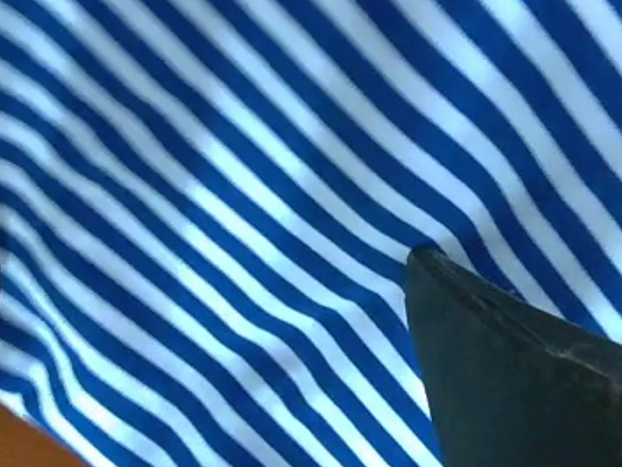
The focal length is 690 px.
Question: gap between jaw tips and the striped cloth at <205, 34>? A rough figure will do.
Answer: 5 centimeters

